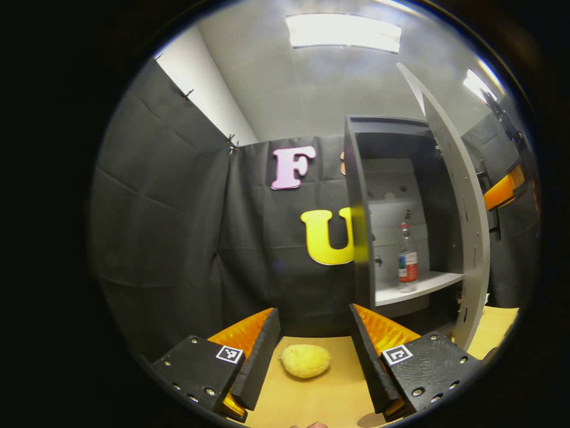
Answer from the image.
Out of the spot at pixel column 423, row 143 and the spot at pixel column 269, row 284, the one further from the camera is the spot at pixel column 269, row 284.
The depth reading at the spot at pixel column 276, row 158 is 1.247 m.
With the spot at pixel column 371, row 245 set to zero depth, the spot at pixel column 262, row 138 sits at 2.779 m.
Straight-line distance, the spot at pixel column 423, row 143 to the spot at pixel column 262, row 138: 3.102 m.
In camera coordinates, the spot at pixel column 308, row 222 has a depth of 0.985 m.
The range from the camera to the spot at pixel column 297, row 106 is 2.316 m.
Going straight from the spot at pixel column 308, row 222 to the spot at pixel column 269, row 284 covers 0.430 m.
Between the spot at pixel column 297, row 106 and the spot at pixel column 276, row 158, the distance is 1.711 m.
